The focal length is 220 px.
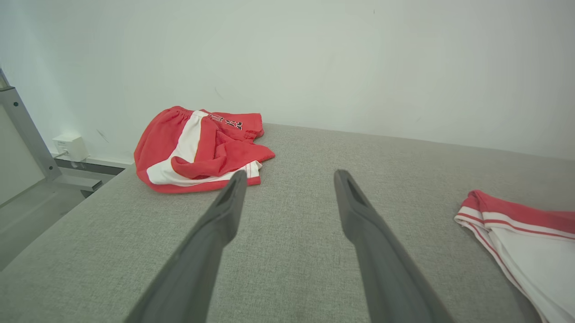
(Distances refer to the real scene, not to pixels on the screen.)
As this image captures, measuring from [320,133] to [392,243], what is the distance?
398 millimetres

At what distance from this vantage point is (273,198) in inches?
10.65

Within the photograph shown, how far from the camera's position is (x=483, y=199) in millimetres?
239

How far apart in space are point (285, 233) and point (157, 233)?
13.7 cm

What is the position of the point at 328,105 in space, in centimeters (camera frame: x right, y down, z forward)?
(11.4, -18.6, 61.5)

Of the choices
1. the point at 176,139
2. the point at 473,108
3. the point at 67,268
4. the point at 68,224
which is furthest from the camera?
the point at 473,108

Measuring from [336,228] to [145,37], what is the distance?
716 millimetres

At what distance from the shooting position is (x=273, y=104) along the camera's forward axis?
63.3 centimetres

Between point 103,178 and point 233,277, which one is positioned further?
point 103,178

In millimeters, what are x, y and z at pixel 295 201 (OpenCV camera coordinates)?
(9, 37, 268)

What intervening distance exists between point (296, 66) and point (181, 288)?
0.607 m

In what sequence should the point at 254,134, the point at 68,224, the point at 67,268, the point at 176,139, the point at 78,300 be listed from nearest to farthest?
the point at 78,300
the point at 67,268
the point at 68,224
the point at 176,139
the point at 254,134

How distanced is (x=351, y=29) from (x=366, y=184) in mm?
428

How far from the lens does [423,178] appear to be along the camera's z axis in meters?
0.314

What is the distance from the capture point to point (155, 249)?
8.42 inches

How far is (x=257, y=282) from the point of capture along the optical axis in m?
0.192

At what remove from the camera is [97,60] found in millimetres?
634

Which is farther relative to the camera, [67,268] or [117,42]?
[117,42]

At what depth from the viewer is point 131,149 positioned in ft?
2.531

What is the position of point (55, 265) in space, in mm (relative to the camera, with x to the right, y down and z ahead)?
(-227, 93, 199)

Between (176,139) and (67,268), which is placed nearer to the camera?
(67,268)

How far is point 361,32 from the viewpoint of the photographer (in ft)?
1.712

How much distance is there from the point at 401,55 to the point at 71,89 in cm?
101.8
